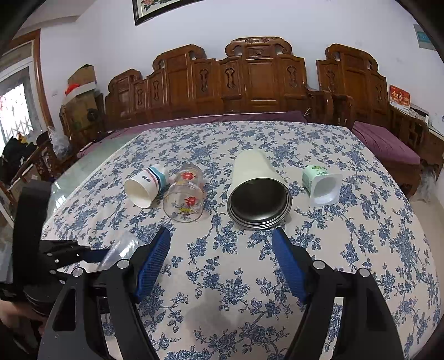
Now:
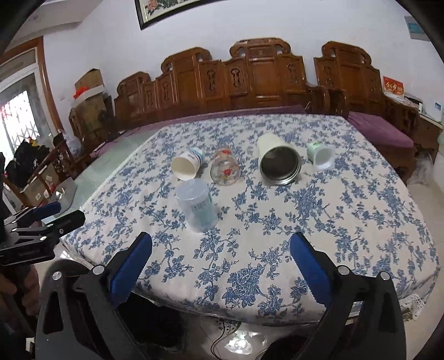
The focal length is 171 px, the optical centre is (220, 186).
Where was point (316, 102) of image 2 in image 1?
[317, 109]
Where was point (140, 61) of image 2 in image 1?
[132, 58]
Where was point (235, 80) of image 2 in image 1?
[229, 81]
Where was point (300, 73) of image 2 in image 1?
[300, 76]
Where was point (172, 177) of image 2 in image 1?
[128, 202]
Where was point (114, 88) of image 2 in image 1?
[106, 85]
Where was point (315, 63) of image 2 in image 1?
[318, 66]
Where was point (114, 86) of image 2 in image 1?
[106, 83]
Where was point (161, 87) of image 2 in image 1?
[151, 86]
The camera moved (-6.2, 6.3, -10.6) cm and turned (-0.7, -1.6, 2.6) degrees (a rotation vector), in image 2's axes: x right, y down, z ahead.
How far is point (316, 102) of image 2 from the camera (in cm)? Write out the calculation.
Same point in image 1: (317, 109)
Lens distortion: too large to triangulate
Depth: about 85.1 cm
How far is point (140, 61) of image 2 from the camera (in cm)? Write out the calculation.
Same point in image 1: (132, 58)
Lens distortion: too large to triangulate
Depth: about 134.8 cm
